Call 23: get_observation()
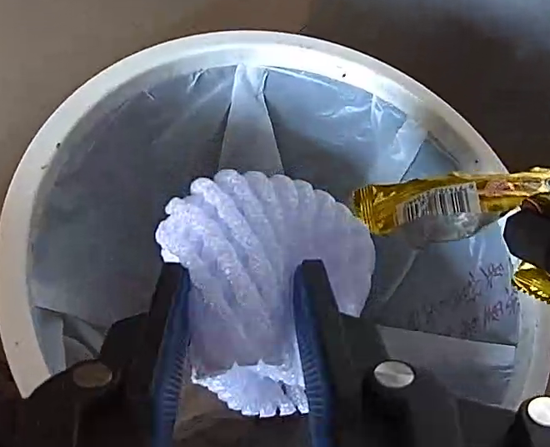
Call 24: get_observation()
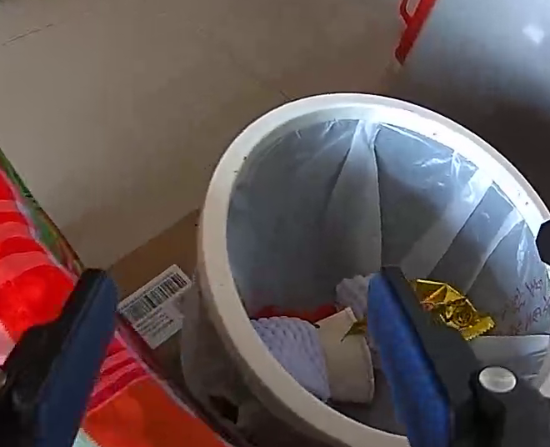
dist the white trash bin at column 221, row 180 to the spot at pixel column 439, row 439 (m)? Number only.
0.211
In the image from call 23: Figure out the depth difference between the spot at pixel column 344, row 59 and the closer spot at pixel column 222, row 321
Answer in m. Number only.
0.144
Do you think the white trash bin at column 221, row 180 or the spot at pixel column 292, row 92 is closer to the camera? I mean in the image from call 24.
white trash bin at column 221, row 180
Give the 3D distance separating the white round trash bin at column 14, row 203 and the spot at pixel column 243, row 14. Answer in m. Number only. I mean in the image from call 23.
0.905
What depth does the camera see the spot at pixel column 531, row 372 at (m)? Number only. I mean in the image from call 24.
0.276
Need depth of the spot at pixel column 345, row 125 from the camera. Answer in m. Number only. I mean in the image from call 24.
0.349
